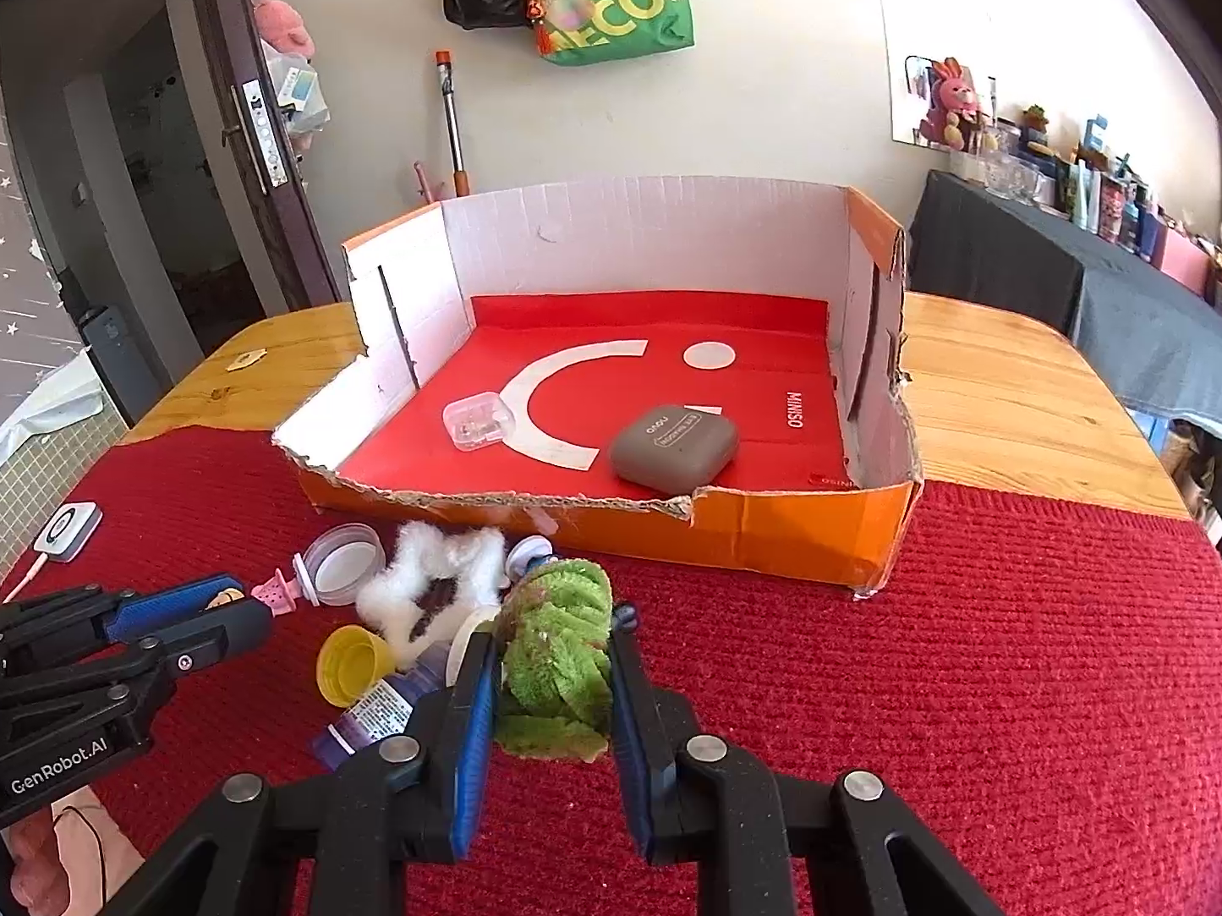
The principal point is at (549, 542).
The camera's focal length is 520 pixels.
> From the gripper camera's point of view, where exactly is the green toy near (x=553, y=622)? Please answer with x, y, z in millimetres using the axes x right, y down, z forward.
(1, 23, 108)
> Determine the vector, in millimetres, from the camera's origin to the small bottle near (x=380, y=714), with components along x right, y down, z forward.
(-51, 61, 146)
